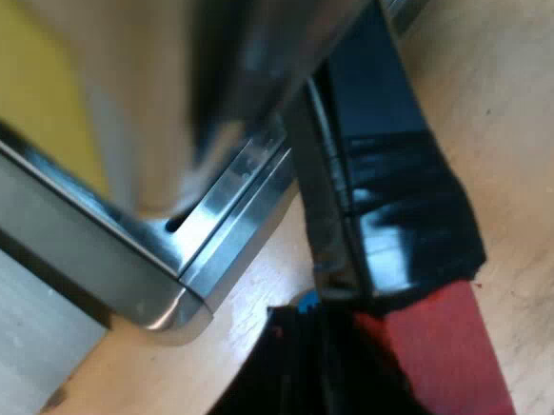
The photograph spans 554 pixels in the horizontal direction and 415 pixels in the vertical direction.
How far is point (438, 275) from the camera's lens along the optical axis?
0.352 feet

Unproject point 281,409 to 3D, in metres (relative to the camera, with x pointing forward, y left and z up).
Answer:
(0.078, -0.001, -0.028)

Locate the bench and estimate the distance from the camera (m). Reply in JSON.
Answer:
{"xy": [522, 169], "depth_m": 0.344}

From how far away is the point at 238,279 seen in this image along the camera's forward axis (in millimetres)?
288

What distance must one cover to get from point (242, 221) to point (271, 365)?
0.150 metres

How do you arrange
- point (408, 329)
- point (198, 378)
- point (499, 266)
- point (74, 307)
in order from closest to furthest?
point (408, 329) < point (74, 307) < point (198, 378) < point (499, 266)

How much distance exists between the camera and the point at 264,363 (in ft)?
0.298

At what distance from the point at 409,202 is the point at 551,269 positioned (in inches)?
10.46

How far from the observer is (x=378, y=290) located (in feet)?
0.334

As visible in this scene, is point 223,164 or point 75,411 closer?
point 223,164

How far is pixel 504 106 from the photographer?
1.149 ft

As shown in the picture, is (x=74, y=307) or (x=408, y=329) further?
(x=74, y=307)

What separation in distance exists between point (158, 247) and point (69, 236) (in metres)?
0.032

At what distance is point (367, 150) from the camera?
111 millimetres

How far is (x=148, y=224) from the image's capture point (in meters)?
0.226

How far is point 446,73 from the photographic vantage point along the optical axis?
0.344 metres

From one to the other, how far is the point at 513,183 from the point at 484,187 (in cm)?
2.0

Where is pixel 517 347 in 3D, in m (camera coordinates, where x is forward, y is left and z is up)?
(0.320, -0.134, -0.079)
